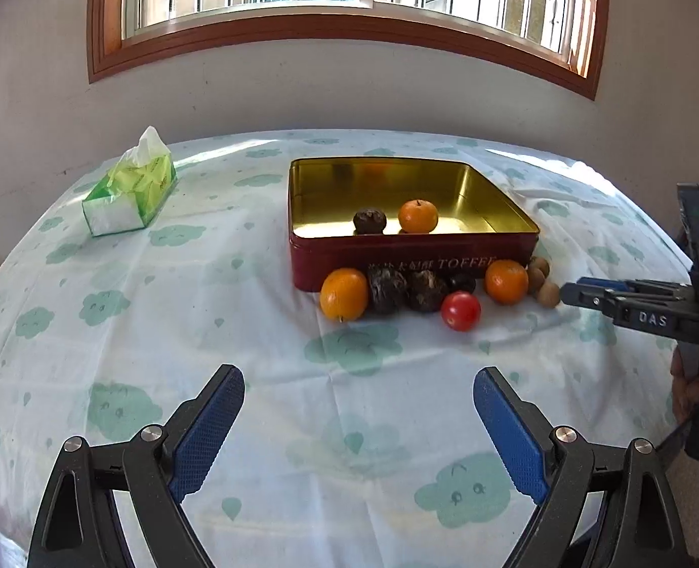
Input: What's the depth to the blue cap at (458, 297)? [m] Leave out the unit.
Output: Blue cap not visible
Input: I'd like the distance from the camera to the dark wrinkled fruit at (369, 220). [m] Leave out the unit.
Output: 0.310
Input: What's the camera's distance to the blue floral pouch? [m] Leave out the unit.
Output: Not in view
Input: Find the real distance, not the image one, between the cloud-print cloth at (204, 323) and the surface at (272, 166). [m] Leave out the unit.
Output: 0.317
